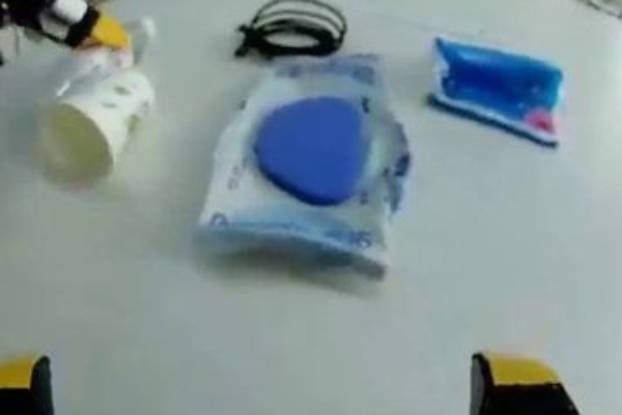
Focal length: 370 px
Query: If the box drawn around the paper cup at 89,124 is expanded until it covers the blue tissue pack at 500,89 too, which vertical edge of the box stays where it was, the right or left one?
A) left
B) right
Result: A
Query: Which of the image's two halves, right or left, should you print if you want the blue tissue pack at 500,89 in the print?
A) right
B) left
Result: A
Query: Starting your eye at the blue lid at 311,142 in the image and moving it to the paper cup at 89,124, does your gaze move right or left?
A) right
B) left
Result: B
